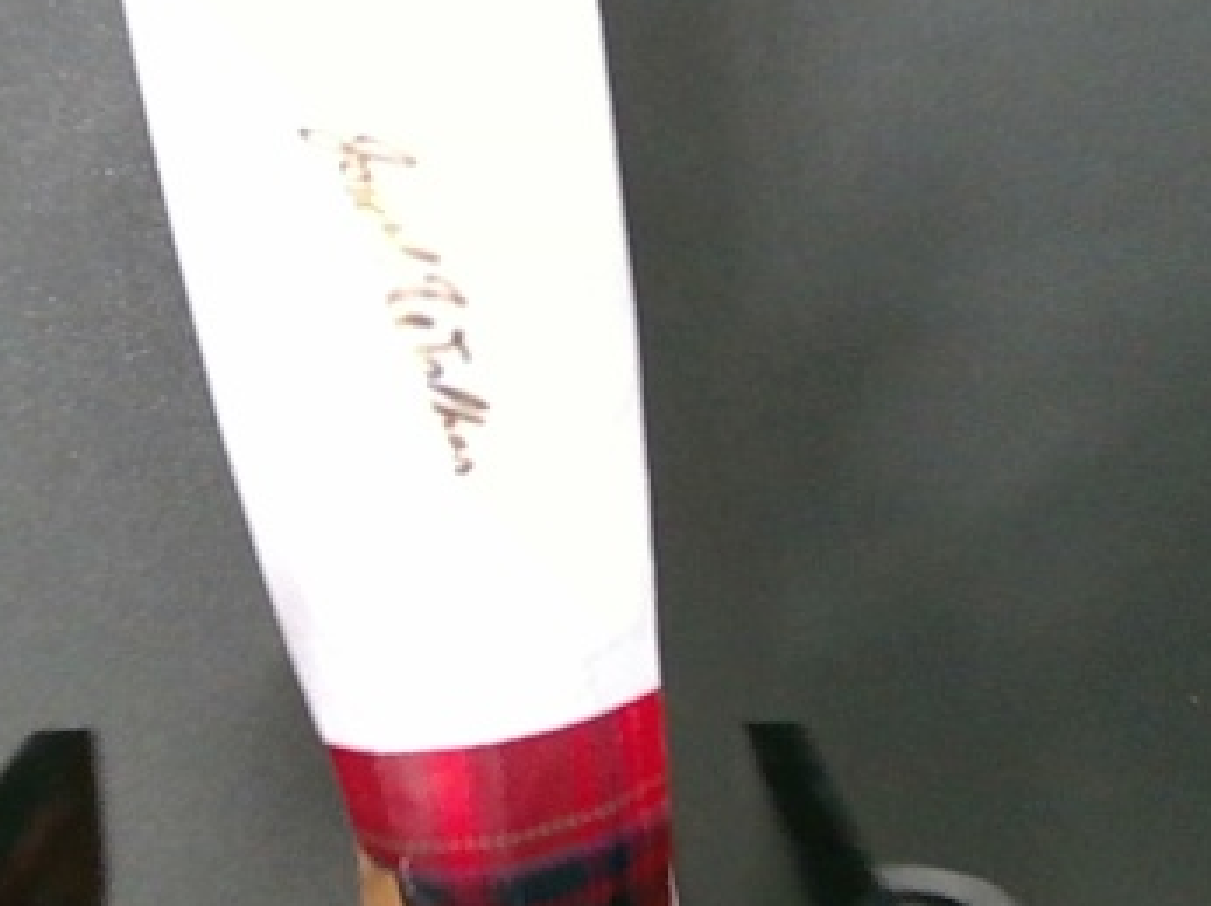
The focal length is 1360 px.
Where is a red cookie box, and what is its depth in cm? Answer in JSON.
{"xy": [414, 369], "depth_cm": 10.9}
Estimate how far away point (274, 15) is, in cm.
10.7
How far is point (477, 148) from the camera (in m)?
0.108
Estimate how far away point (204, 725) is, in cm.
20.5
